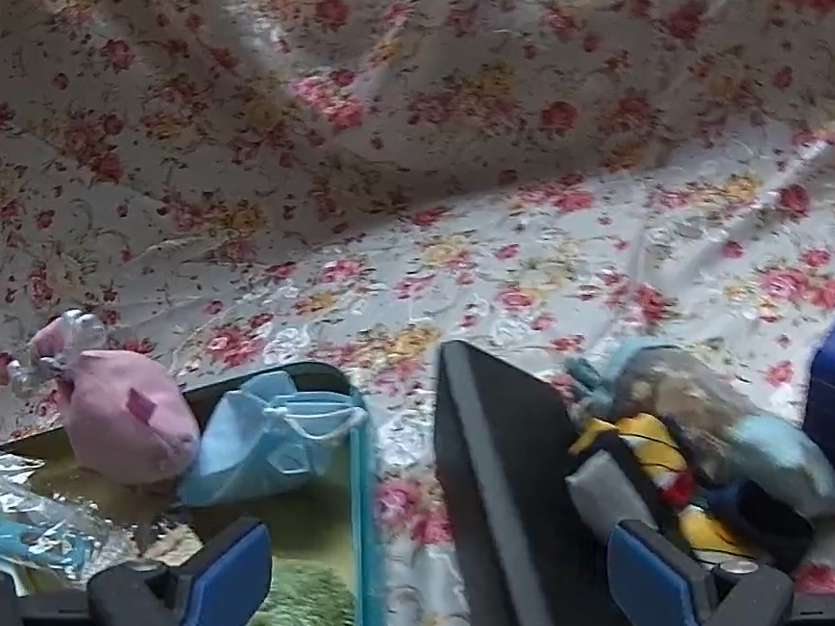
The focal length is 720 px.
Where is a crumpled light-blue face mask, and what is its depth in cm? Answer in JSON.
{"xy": [273, 449], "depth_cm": 30.3}
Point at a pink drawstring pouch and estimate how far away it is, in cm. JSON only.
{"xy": [129, 421], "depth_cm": 30.0}
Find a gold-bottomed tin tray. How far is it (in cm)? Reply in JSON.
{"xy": [364, 493], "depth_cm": 29.5}
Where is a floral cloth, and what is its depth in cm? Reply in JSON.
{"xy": [427, 128], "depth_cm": 49.3}
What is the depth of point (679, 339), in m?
0.34
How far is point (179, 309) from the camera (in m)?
0.49
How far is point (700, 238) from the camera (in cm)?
38.8
